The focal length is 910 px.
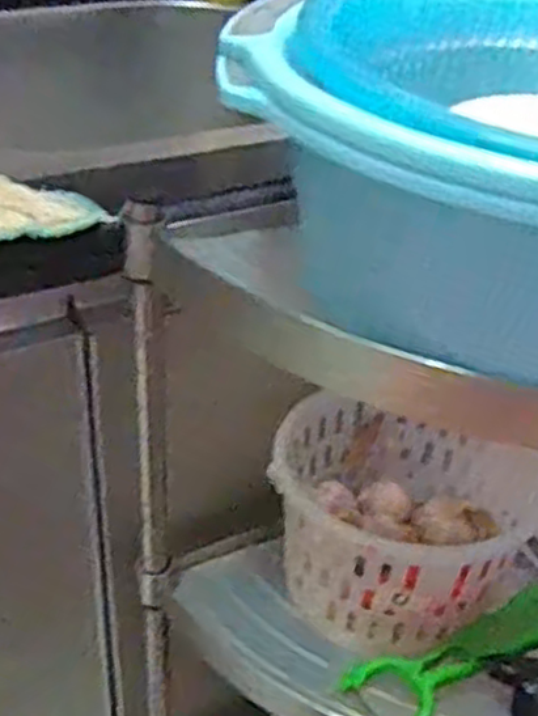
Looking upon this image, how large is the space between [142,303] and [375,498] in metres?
0.26

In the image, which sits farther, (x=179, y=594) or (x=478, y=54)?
(x=179, y=594)

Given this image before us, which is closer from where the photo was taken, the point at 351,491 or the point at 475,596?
the point at 475,596

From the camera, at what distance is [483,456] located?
661mm

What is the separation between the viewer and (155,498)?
0.58 m

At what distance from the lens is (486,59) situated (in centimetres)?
45.9

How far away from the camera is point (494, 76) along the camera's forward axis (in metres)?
0.46

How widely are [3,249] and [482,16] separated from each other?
10.10 inches

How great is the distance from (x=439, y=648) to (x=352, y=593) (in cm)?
7.0

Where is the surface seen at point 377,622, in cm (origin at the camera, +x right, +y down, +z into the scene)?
(6.9, 16.9, 56.3)

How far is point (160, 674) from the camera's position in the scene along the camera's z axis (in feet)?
2.22

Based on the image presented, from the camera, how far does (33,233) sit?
467 millimetres

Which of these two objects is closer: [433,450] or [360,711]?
[360,711]

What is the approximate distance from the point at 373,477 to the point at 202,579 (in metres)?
0.15

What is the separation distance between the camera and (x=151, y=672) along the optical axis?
672 millimetres

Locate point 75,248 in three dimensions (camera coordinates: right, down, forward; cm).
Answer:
(-10.2, -5.7, 49.0)

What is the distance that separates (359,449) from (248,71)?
0.35 meters

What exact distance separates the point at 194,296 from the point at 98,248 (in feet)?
0.19

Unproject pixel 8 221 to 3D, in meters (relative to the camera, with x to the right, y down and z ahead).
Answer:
(-0.132, -0.068, 0.472)

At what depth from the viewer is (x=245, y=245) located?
50.7 centimetres

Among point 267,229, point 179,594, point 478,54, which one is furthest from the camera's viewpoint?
point 179,594

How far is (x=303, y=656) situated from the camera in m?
0.62

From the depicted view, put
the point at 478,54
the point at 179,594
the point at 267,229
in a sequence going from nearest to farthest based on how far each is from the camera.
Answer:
the point at 478,54 < the point at 267,229 < the point at 179,594
